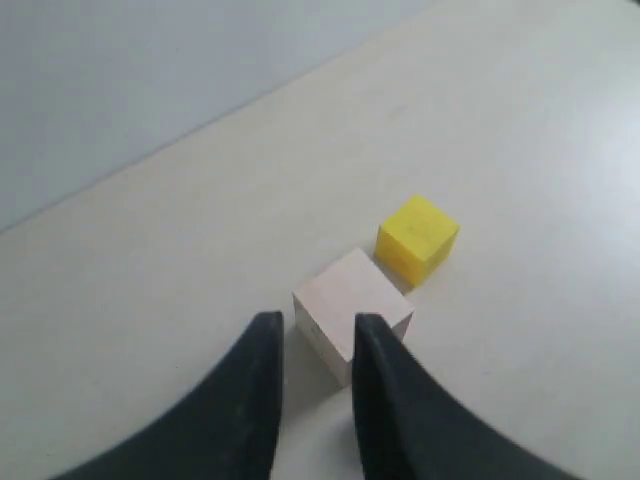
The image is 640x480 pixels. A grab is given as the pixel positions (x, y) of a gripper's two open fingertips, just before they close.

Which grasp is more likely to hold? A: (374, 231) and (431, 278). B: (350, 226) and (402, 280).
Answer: A

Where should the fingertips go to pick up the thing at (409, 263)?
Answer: [[376, 228], [442, 268]]

